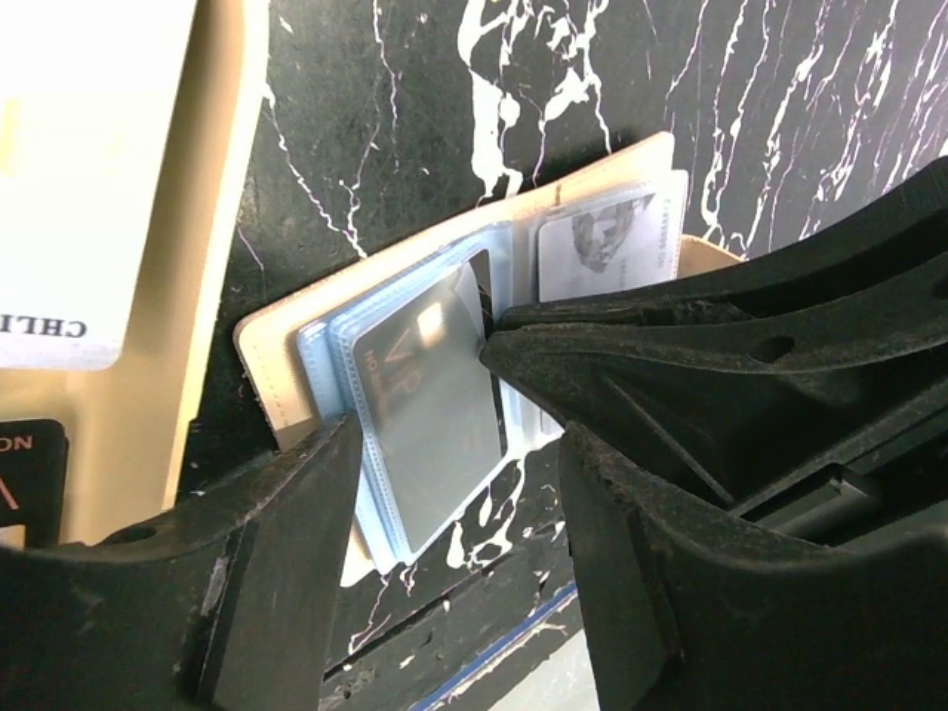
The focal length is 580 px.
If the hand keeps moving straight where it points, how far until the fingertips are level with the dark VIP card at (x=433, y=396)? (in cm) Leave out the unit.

1.9

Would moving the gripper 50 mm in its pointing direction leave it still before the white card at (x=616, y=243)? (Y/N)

Y

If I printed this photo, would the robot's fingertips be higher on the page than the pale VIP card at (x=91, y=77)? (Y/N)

N

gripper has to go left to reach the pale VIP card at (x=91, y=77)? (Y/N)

Y

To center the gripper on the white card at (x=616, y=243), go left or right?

right

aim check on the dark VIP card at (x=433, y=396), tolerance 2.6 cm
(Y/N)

Y

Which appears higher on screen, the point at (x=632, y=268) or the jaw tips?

the point at (x=632, y=268)

